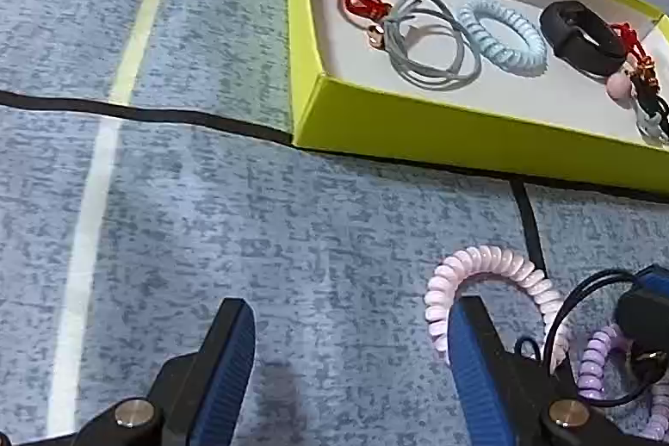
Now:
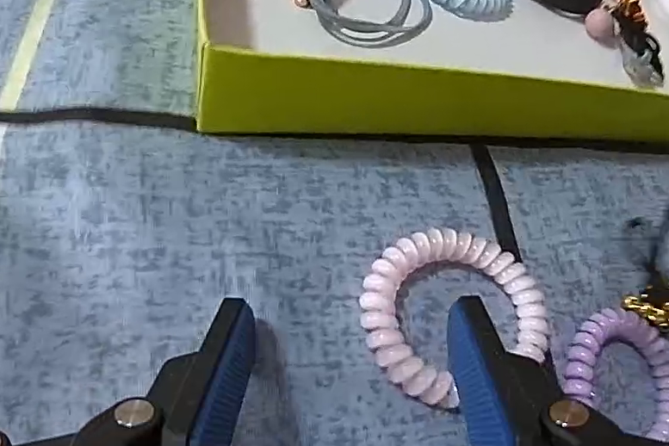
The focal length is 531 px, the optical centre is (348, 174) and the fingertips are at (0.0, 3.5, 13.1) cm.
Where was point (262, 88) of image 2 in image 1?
[354, 115]
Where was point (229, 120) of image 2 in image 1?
[322, 139]
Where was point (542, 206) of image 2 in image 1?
[566, 237]
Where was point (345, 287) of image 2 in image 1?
[412, 286]
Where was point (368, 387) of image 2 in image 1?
[429, 369]
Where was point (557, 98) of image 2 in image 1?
[581, 147]
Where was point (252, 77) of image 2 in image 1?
[348, 105]
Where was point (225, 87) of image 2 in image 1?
[324, 111]
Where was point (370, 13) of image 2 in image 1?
[432, 59]
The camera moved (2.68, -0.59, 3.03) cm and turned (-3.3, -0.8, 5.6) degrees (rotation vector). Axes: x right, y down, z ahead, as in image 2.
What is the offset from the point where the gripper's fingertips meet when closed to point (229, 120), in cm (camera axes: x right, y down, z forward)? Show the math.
Match in image 1: (322, 139)
Lens distortion: small
Without the rotation = (322, 139) rotated by (3.3, 0.8, -5.6) degrees = (324, 111)
Disparity in x = 324 - 229 = 95 px
Pixels from centre = 324 - 348 = -24 px
Depth = (focal length * move right - pixels from centre * move ahead) / disparity = (531 * 2.68 - (-24) * 3.03) / 95 = (1423.08 - (-72.72)) / 95 = 1495.8 / 95 = 15.7 cm
Right of the camera = (x - centre x) * depth / focal length = (229 - 348) * 15.7 / 531 = -3.5 cm
Down from the camera = (y - centre y) * depth / focal length = (120 - 174) * 15.7 / 531 = -1.6 cm
Offset = (right, down, depth) - fingertips = (-3.5, -1.6, 15.7) - (0.0, 3.5, 13.1) = (-3.5, -5.1, 2.6) cm
Would the fingertips close on that exact spot? no
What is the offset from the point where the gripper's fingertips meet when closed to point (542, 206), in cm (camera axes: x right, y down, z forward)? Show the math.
Match in image 1: (566, 237)
Lens distortion: too large to triangulate
Estimated depth ≈ 17.2 cm
Right of the camera ≈ 6.6 cm
Down from the camera ≈ 1.1 cm
Offset = (right, down, depth) - fingertips = (6.6, 1.1, 17.2) - (0.0, 3.5, 13.1) = (6.6, -2.4, 4.1) cm
Would the fingertips close on that exact spot? no
